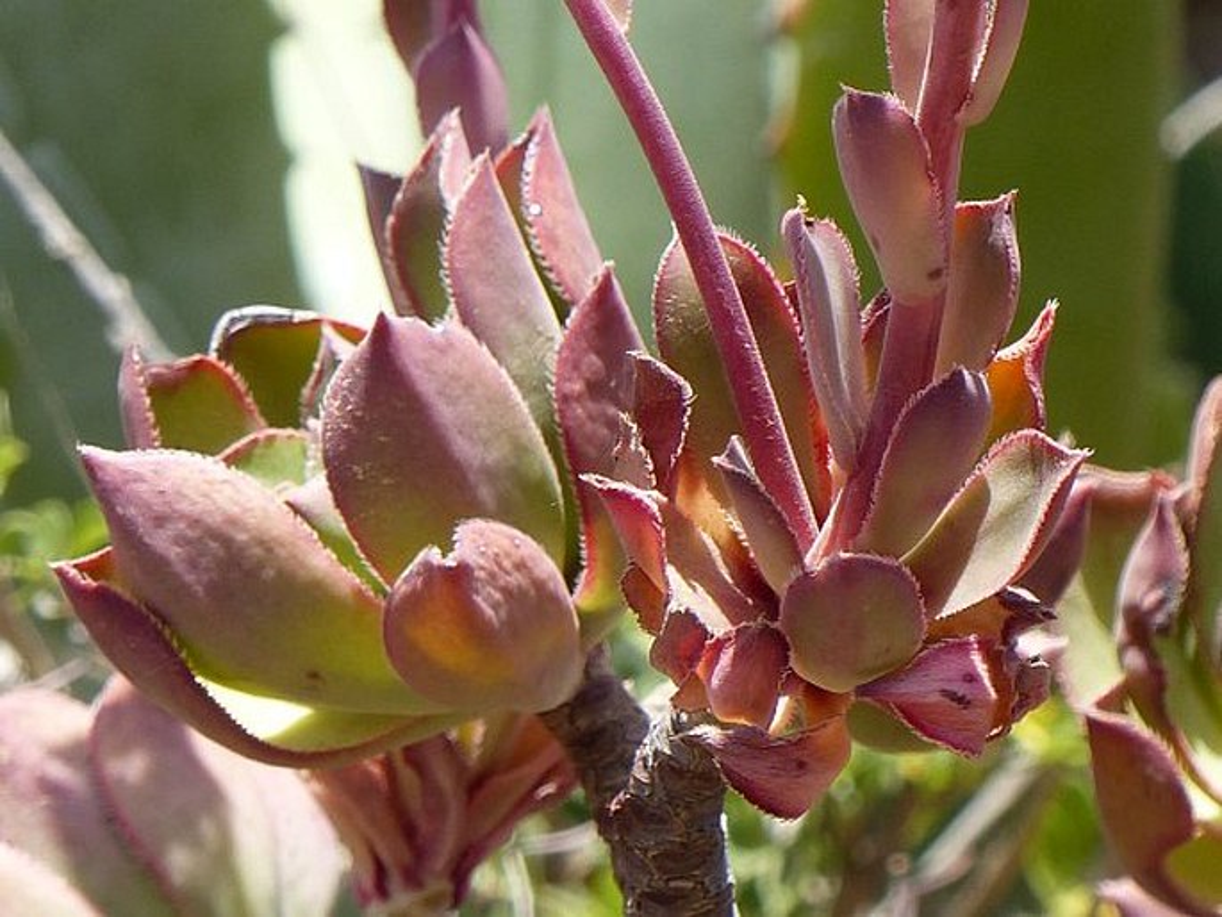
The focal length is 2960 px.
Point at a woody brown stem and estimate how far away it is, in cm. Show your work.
Position in the image: (646, 800)
Opposite edges: (589, 660), (707, 914)
Apparent span = √((707 - 589)² + (914 - 660)²) = 280 px
Physical span ≈ 3.5 cm
Depth = focal length · physical span / apparent span = 2960 · 3.5 / 280 = 37.0 cm
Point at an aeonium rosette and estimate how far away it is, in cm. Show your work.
Position in the image: (379, 482)
Opposite edges: (191, 723), (582, 220)
Apparent span = √((582 - 191)² + (723 - 220)²) = 637 px
Physical span ≈ 7.9 cm
Depth = focal length · physical span / apparent span = 2960 · 7.9 / 637 = 36.7 cm
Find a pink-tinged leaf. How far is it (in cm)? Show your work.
Position in the image: (218, 705)
Opposite edges: (57, 573), (400, 744)
Apparent span = √((400 - 57)² + (744 - 573)²) = 383 px
Physical span ≈ 4.7 cm
Depth = focal length · physical span / apparent span = 2960 · 4.7 / 383 = 36.3 cm
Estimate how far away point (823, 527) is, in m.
0.345
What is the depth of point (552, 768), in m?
0.407
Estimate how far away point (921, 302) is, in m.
0.331
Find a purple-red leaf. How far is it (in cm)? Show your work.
Position in the image: (594, 425)
Opposite edges: (594, 611), (609, 268)
Apparent span = √((609 - 594)² + (611 - 268)²) = 343 px
Physical span ≈ 4.2 cm
Depth = focal length · physical span / apparent span = 2960 · 4.2 / 343 = 36.2 cm
